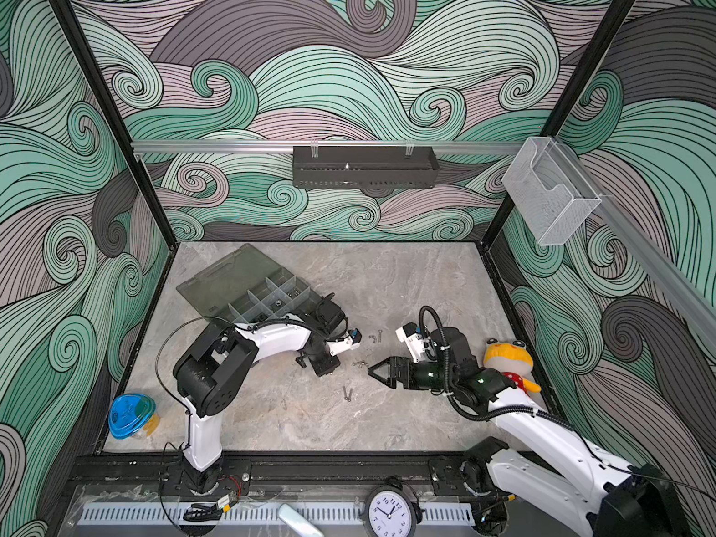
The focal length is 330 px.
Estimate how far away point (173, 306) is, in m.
1.061
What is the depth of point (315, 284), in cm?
111.4
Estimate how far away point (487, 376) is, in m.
0.603
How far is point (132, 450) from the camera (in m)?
0.794
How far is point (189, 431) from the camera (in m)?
0.570
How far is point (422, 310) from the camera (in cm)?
70.9
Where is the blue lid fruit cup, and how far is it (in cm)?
(132, 415), 74.2 cm
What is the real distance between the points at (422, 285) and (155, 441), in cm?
88.3
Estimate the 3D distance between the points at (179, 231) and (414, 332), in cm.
92.8
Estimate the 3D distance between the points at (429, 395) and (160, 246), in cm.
101.3
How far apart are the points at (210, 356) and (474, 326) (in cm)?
81.6
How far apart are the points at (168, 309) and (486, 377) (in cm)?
90.1
